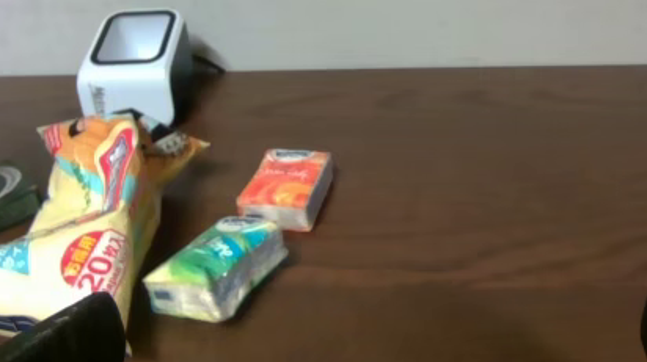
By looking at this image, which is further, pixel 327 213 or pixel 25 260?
pixel 327 213

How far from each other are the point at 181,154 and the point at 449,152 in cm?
22.5

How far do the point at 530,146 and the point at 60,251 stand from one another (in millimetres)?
367

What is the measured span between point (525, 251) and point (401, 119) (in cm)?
20.4

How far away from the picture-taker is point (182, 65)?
542 mm

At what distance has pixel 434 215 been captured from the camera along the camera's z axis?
1.240 ft

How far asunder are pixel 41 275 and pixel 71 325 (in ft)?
0.74

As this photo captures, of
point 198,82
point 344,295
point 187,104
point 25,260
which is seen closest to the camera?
point 25,260

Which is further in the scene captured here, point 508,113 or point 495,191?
point 508,113

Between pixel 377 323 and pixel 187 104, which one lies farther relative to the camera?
pixel 187 104

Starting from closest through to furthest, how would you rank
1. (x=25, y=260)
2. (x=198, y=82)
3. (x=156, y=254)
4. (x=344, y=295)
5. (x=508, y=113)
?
1. (x=25, y=260)
2. (x=344, y=295)
3. (x=156, y=254)
4. (x=508, y=113)
5. (x=198, y=82)

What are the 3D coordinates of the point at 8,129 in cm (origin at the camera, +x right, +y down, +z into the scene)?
(-31.9, -5.4, 54.6)

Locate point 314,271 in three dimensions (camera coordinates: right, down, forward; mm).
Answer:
(-5, 60, 343)

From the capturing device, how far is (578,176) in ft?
1.32

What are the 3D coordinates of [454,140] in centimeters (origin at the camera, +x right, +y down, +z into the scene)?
(12.2, -3.8, 46.2)

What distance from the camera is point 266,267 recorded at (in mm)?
325

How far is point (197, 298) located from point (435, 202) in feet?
0.61

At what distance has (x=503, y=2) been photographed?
1.806 feet

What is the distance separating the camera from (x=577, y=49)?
0.57 m

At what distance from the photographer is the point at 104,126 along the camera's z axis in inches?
14.61

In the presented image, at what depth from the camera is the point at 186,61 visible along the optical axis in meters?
0.56

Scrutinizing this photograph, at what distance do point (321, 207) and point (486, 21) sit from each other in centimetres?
32.6

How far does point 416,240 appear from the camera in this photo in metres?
0.36
